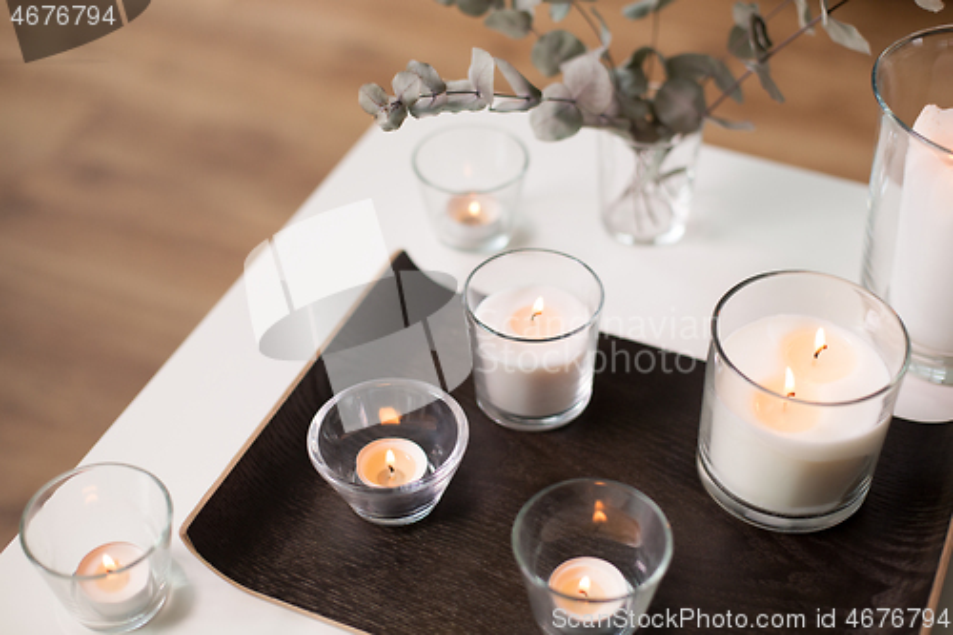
The z-distance from the camera to the glass votive holder at pixel (797, 399) is 67.5 cm.
Comparing the glass vase at pixel (647, 187) with the eucalyptus leaf at pixel (588, 82), the object at greater depth is the glass vase.
Measured from the camera, the point at (456, 216) is 94.7 cm away.
